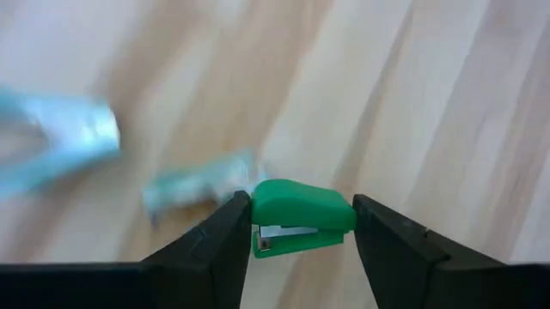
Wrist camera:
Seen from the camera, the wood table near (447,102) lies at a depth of twenty-two centimetres.
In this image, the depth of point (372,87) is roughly twenty centimetres.
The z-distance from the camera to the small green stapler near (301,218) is ten centimetres.
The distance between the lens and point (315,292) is nineteen centimetres.
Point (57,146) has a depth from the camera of fourteen centimetres.
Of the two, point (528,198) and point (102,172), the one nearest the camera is point (102,172).
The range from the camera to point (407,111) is twenty-one centimetres.
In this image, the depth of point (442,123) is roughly twenty-two centimetres.
